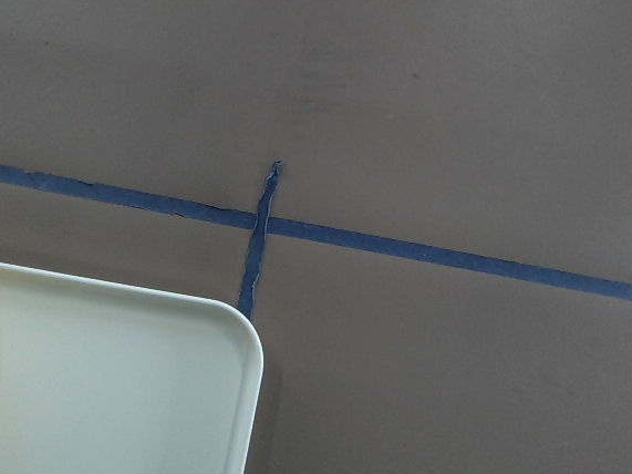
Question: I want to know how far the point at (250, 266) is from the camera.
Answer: It's roughly 300 millimeters from the lens.

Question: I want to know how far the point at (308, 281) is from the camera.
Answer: It's roughly 303 millimeters from the lens.

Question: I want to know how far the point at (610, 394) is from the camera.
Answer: It's roughly 317 millimeters from the lens.

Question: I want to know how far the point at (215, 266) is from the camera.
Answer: It's roughly 298 millimeters from the lens.

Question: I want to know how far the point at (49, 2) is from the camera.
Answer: It's roughly 305 millimeters from the lens.

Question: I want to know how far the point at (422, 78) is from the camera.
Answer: It's roughly 326 millimeters from the lens.

